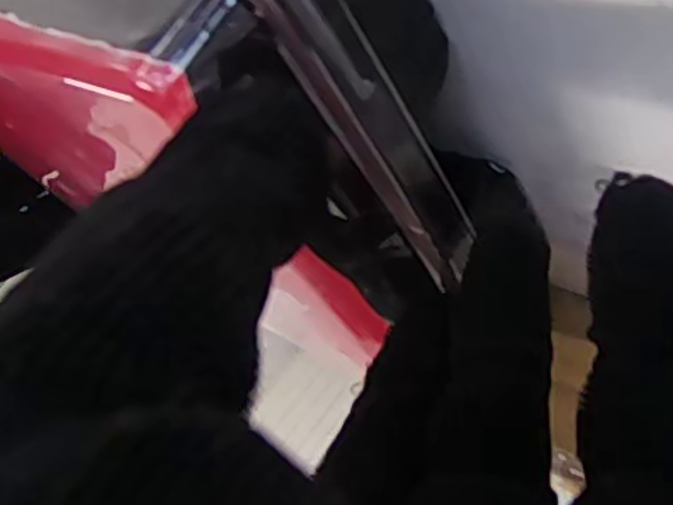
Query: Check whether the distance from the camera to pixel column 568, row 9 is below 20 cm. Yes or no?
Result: yes
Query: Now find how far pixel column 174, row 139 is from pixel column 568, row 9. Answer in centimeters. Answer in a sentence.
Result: The segment joining pixel column 568, row 9 and pixel column 174, row 139 has a length of 7 cm.
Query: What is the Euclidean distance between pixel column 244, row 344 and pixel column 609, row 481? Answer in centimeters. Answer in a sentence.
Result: The estimated distance from pixel column 609, row 481 to pixel column 244, row 344 is 5 cm.
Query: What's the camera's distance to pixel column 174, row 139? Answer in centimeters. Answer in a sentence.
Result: Seen from the camera, pixel column 174, row 139 lies at a depth of 10 cm.
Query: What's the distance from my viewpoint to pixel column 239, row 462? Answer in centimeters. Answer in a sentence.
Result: Seen from the camera, pixel column 239, row 462 lies at a depth of 6 cm.
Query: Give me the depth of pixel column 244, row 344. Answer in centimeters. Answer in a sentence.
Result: The camera sees pixel column 244, row 344 at a depth of 9 cm.
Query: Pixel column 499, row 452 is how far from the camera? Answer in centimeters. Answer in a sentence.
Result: Seen from the camera, pixel column 499, row 452 lies at a depth of 11 cm.
